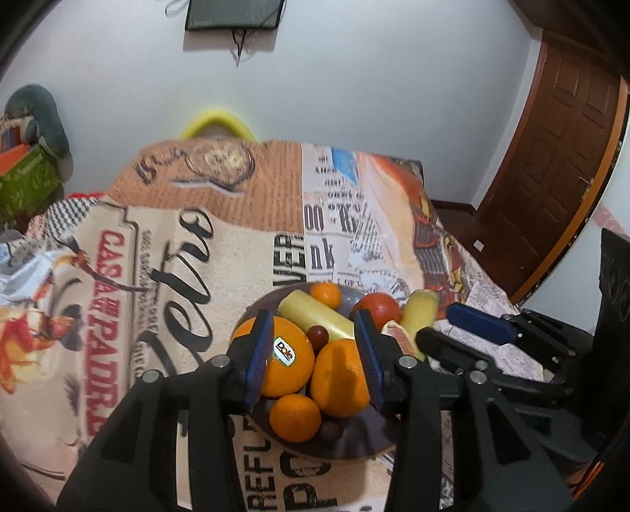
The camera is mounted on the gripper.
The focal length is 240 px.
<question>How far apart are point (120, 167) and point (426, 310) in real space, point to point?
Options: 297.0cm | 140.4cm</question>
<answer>140.4cm</answer>
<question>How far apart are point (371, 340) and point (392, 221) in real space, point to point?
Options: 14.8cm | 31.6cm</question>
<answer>31.6cm</answer>
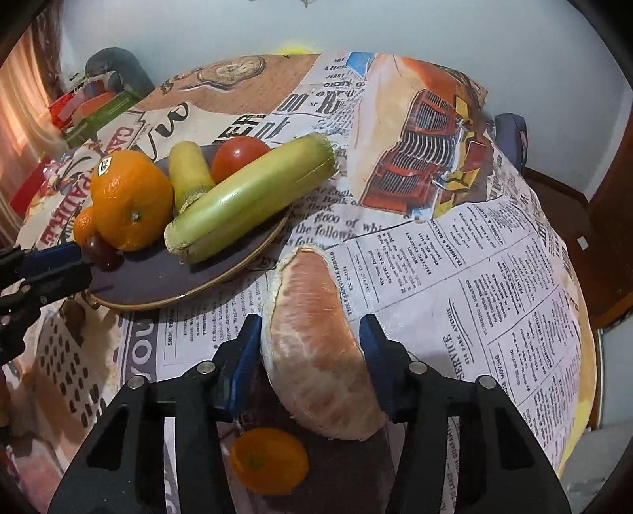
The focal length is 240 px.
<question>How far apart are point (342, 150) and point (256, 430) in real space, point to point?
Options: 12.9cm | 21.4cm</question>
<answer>21.4cm</answer>
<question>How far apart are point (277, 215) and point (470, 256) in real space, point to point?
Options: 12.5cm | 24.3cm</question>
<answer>12.5cm</answer>
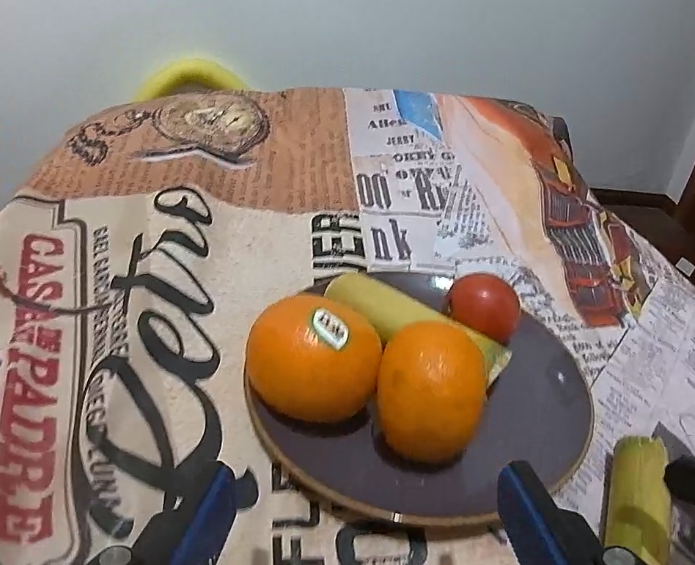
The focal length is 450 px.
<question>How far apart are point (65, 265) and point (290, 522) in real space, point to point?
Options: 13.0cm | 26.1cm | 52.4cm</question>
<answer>26.1cm</answer>
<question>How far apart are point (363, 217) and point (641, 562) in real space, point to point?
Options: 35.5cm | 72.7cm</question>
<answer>35.5cm</answer>
